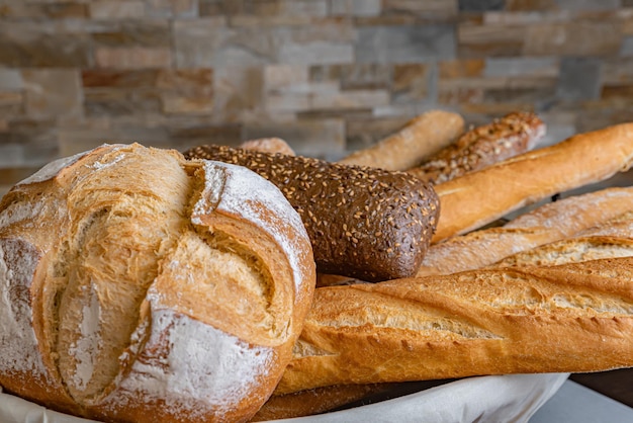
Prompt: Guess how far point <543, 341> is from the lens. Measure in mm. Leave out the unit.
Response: 697

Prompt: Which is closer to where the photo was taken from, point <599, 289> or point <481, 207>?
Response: point <599, 289>

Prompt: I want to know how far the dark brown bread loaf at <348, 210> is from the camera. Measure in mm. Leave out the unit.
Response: 802

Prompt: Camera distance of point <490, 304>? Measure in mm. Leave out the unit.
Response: 723

